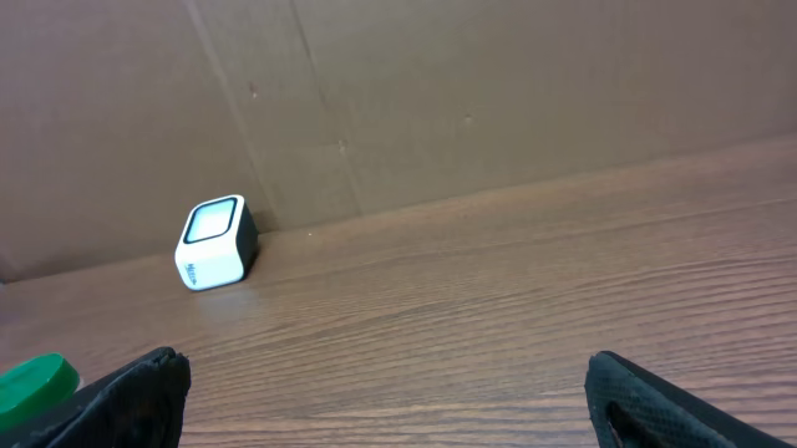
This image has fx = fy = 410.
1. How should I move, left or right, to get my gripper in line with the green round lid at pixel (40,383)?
Left.
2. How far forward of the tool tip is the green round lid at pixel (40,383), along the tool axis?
Approximately 15.7 centimeters.
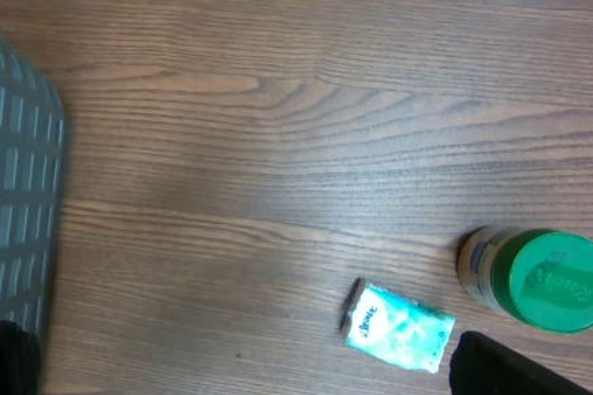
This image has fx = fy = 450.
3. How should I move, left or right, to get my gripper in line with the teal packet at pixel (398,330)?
Right.
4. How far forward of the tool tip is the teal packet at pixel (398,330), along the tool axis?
Approximately 19.1 centimeters.
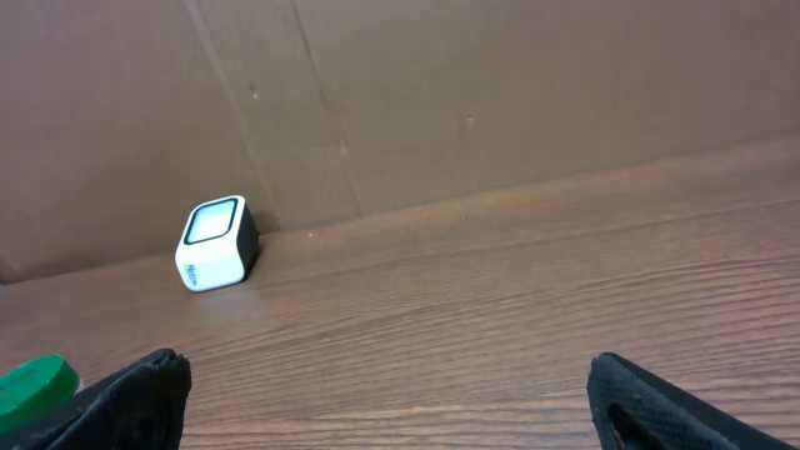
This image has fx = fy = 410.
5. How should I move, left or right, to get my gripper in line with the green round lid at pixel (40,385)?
Left.
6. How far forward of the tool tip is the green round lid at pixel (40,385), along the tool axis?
Approximately 15.6 centimeters.
